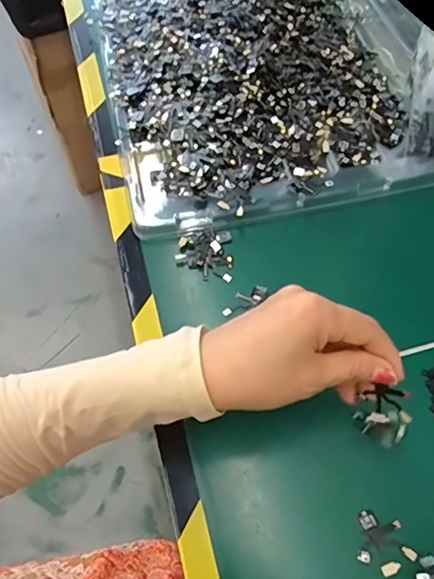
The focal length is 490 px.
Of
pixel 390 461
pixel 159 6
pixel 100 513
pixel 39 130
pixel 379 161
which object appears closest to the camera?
pixel 390 461

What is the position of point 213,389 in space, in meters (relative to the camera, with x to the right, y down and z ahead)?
(-0.002, 0.051, 0.251)

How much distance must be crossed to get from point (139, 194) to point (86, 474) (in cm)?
82.6

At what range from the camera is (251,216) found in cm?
40.6

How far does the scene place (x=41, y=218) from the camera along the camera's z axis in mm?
1485

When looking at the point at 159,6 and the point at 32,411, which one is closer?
the point at 32,411

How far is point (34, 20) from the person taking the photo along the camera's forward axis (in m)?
1.096

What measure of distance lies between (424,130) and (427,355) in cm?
20.3

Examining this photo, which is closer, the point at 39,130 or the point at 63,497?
the point at 63,497

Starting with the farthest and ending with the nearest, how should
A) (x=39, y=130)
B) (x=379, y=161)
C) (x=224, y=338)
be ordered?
(x=39, y=130), (x=379, y=161), (x=224, y=338)

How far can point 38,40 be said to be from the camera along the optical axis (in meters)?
1.137

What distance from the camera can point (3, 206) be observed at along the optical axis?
1.543 meters

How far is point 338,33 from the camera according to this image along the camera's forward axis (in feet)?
1.687

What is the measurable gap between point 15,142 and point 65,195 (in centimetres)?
45.9

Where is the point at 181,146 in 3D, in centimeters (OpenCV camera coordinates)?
(-3.1, -12.5, 43.3)

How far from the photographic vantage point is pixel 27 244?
1.448 meters

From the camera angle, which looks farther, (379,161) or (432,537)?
(379,161)

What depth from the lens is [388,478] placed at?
308 mm

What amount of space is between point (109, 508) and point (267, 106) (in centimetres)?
88.0

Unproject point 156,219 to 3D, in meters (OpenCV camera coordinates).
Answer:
(-0.050, -0.057, 0.403)

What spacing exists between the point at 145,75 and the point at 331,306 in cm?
33.6

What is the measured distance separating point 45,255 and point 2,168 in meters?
0.434

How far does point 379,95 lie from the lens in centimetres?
46.6
